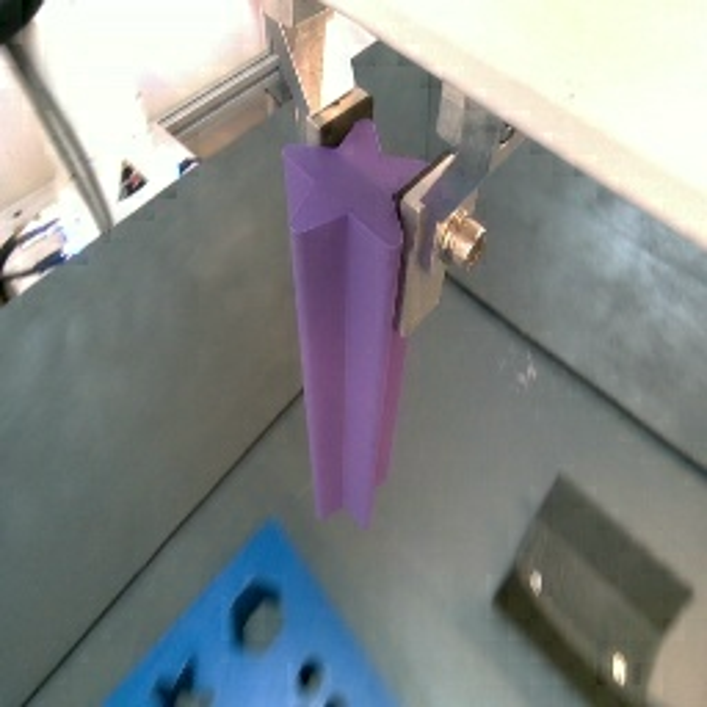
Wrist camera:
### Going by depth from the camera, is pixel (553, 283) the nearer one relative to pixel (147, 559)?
Nope.

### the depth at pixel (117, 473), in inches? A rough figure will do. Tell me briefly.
Roughly 15 in from the viewpoint.

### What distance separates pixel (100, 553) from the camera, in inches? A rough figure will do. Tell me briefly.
15 in from the camera.

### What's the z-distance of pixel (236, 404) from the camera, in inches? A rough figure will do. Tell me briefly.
Roughly 18 in.

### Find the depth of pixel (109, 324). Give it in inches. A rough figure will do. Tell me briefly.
15 in, roughly.

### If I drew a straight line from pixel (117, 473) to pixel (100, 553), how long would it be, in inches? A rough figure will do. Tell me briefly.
Roughly 2 in in a straight line.

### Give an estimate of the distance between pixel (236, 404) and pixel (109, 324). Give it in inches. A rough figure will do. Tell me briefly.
Somewhere around 5 in.

